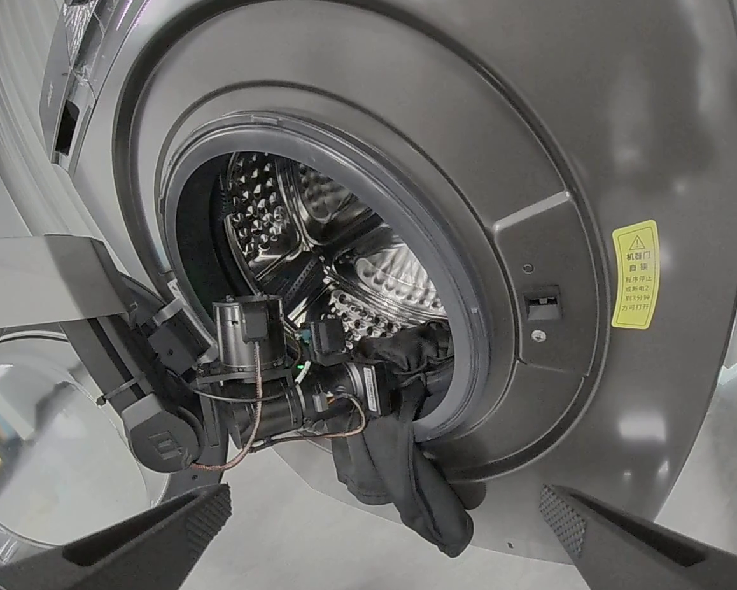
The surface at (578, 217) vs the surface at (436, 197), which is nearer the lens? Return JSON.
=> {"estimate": "surface at (578, 217)"}
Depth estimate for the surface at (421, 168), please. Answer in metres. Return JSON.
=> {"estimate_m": 0.154}
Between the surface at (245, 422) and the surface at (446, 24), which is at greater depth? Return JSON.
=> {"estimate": "surface at (245, 422)"}
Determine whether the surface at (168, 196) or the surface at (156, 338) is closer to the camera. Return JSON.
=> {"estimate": "surface at (168, 196)"}
